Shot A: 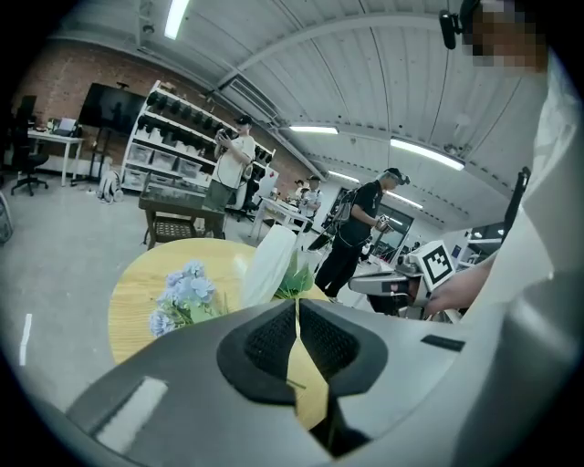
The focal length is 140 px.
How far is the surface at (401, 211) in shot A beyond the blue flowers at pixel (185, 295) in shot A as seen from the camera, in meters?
About 4.28 meters
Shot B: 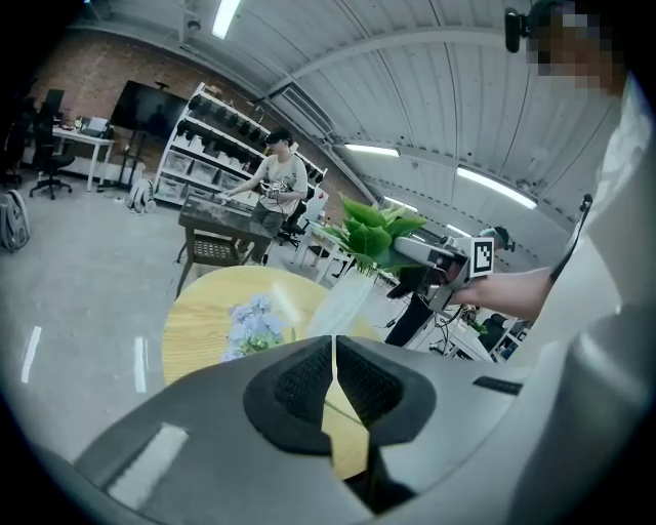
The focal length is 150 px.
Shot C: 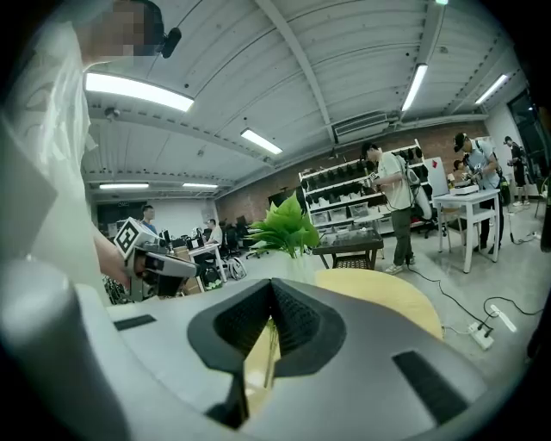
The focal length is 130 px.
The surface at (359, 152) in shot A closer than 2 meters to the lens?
No
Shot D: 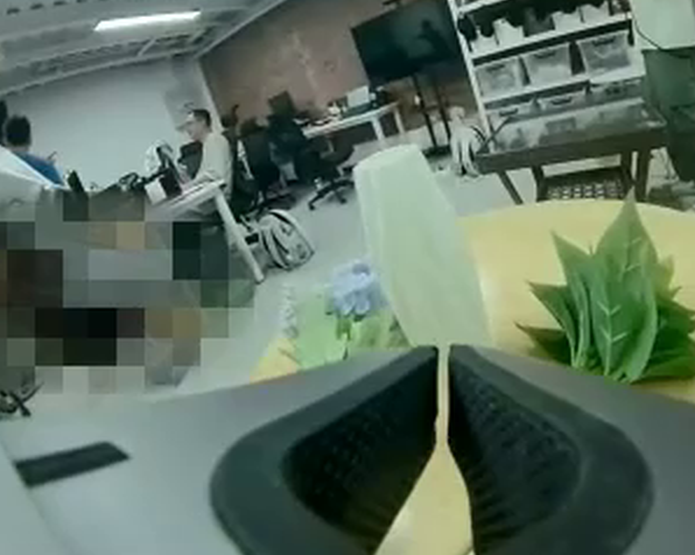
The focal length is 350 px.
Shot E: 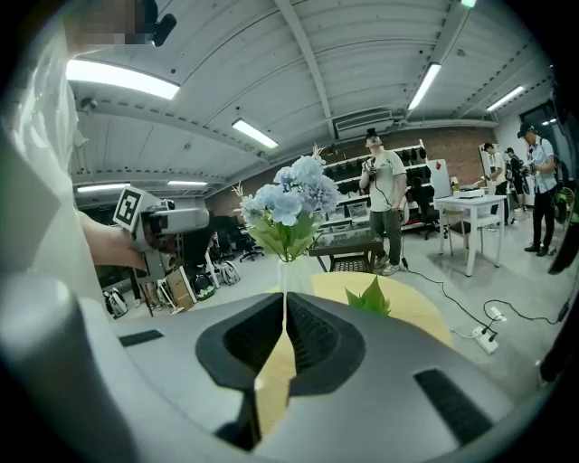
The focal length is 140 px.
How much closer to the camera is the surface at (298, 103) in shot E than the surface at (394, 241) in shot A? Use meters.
2.61 meters
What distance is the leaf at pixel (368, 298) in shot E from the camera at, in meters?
About 0.23 meters
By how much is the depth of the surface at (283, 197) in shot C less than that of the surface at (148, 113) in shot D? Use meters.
0.79 meters
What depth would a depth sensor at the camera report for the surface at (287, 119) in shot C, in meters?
About 2.29 meters
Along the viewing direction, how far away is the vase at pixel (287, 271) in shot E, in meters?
About 0.23 meters
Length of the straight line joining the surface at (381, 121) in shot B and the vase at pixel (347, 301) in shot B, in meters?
About 3.15 meters
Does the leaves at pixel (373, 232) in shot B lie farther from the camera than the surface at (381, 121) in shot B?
No
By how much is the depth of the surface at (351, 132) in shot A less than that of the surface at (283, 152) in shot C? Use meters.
1.39 meters
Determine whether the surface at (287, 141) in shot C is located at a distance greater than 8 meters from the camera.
No
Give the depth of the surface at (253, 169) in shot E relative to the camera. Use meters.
About 4.26 meters
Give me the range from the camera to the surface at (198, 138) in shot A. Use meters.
About 2.01 meters
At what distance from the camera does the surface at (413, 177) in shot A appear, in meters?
About 2.75 meters
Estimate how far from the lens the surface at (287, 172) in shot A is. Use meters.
About 4.84 meters
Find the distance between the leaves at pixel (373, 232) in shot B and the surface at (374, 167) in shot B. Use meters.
About 4.70 meters
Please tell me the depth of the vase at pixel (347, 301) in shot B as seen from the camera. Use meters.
About 0.26 meters
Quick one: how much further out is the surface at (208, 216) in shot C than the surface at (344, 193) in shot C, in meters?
About 2.53 meters
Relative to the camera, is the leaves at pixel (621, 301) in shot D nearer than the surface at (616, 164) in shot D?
Yes
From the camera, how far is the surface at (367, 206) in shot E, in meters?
About 2.69 meters
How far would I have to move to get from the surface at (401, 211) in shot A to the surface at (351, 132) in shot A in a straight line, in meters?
About 3.85 meters
